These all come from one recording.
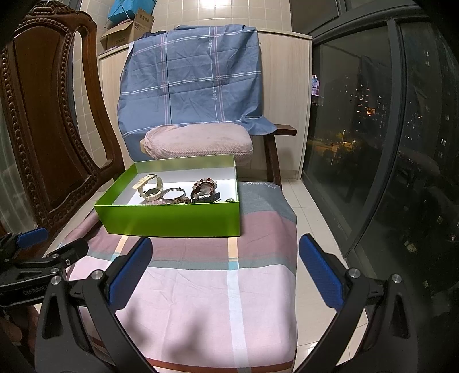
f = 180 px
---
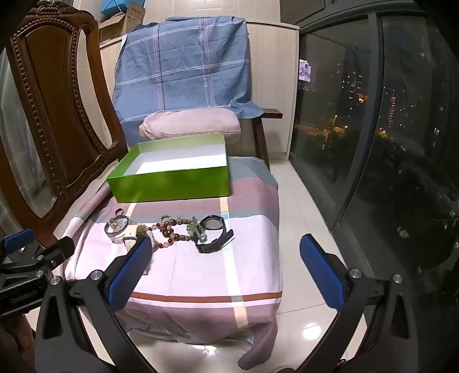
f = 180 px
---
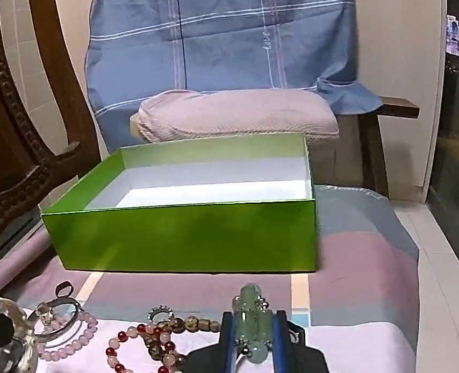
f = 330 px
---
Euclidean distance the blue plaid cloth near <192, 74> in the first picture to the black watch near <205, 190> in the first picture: 891 millimeters
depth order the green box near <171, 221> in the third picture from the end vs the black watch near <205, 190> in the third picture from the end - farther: The black watch
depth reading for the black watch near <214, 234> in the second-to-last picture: 292 millimeters
